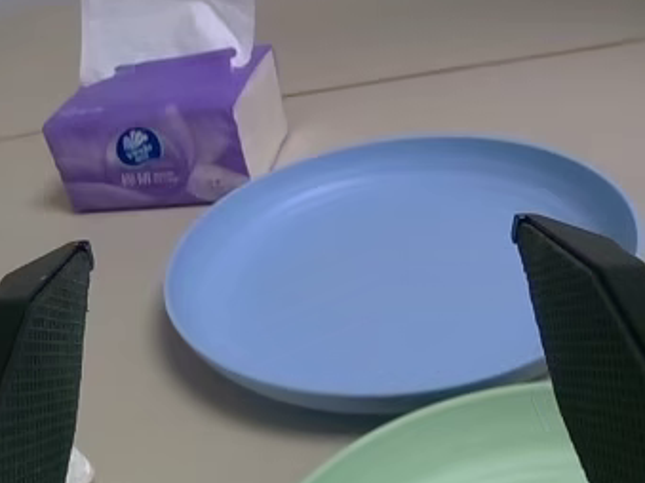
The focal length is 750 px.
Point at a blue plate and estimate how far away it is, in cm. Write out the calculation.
Pixel: (352, 284)
Opposite edges: (179, 333), (632, 209)
Size in the image = √((632 - 179)² + (333 - 209)²) = 470 px
Actual size ≈ 18.5 cm
Distance = focal length · actual size / size in the image = 750 · 18.5 / 470 = 29.5 cm
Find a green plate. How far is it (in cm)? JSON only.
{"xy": [474, 476], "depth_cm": 22.6}
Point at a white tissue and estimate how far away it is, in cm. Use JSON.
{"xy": [156, 19], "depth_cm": 44.8}
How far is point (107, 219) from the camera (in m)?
0.44
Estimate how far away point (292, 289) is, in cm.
32.7
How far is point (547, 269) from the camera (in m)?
0.11
